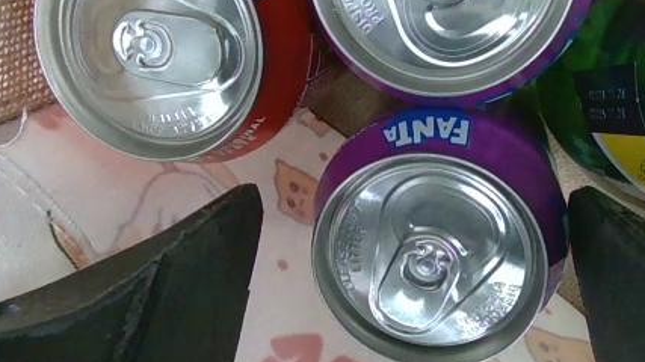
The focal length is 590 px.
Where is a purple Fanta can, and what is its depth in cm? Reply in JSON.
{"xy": [441, 231], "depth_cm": 12.6}
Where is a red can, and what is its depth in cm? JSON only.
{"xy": [183, 50], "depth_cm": 12.6}
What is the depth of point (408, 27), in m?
0.119
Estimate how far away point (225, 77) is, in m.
0.127
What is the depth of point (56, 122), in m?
0.141
